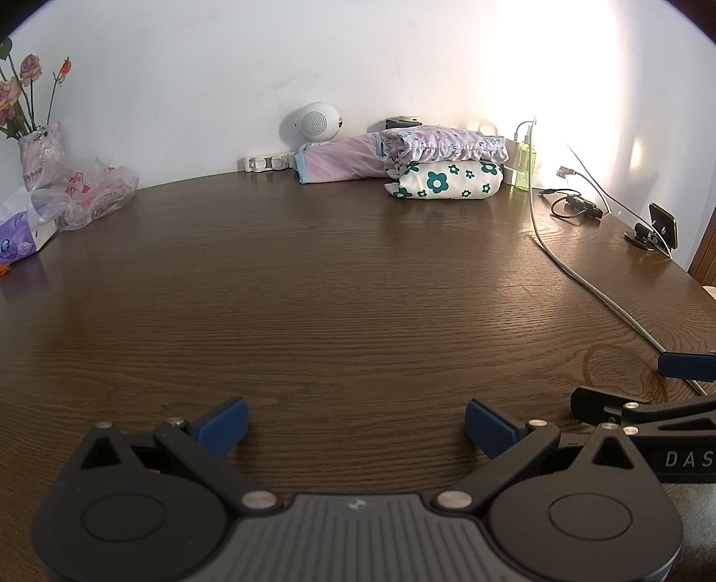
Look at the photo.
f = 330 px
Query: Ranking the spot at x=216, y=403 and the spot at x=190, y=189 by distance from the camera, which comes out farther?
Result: The spot at x=190, y=189.
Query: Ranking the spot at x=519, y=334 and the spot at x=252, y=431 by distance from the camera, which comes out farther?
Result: The spot at x=519, y=334.
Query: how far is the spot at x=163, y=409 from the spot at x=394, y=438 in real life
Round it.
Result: 5 in.
